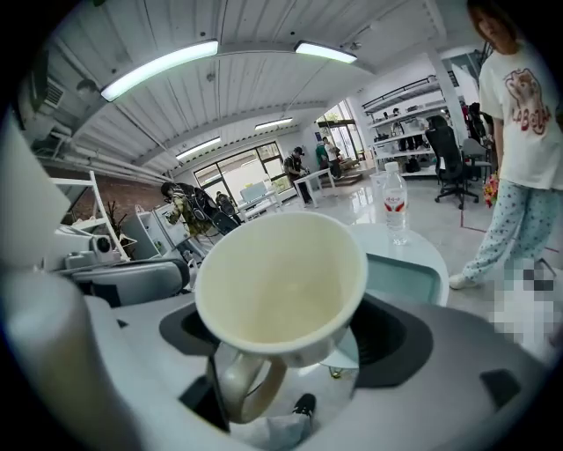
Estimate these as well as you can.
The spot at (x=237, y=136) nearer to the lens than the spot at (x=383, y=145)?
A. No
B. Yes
A
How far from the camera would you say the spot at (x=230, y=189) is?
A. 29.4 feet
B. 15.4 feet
B
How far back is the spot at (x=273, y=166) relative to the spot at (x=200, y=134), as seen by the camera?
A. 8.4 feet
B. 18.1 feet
A
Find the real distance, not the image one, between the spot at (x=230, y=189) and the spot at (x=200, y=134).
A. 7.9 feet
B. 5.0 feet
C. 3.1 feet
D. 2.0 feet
A
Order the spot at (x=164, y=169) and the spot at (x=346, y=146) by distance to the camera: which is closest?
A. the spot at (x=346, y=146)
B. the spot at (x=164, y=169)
B
